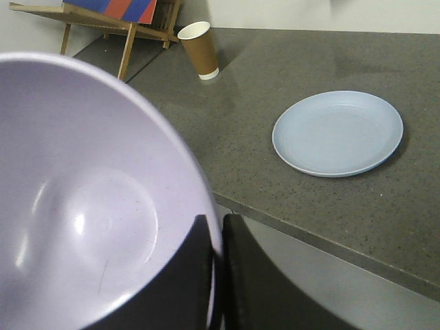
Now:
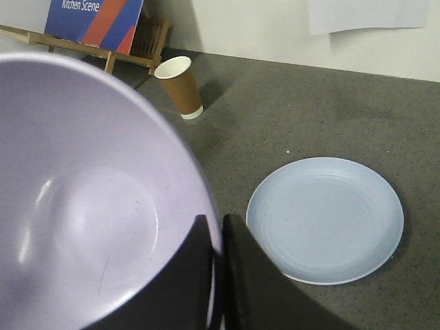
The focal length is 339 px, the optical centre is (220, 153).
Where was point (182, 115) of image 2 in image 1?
[200, 76]
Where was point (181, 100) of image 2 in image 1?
[200, 61]
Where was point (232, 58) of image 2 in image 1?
[240, 29]
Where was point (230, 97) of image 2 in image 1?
[242, 60]
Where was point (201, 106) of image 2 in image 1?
[217, 68]
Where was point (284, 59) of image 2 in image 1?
[288, 26]
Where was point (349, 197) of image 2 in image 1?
[356, 120]
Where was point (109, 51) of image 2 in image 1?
[130, 23]
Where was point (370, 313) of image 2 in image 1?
[381, 193]
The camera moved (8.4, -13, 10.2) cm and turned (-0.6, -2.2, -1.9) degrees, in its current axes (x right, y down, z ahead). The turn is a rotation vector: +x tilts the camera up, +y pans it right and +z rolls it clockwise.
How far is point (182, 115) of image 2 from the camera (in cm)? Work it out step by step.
In image 1: (200, 76)
Lens distortion: small
Corrected for the turn = (200, 76) rotated by (0.6, 2.2, 1.9) degrees = (216, 72)
Shift in y = 72 - 115 = -43 px
Pixels from centre = 72 - 153 = -81 px
Depth = (focal length × move down - pixels from centre × move ahead) / shift = (339 × (-13) - (-81) × 10.2) / (-43) = (-4407 - (-826.2)) / (-43) = -3580.8 / (-43) = 83.3 cm
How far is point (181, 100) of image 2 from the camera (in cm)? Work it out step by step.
In image 1: (200, 61)
Lens distortion: small
Corrected for the turn = (200, 61) rotated by (0.6, 2.2, 1.9) degrees = (216, 57)
Shift in y = 57 - 100 = -43 px
Pixels from centre = 57 - 153 = -96 px
Depth = (focal length × move down - pixels from centre × move ahead) / shift = (339 × (-13) - (-96) × 10.2) / (-43) = (-4407 - (-979.2)) / (-43) = -3427.8 / (-43) = 79.7 cm
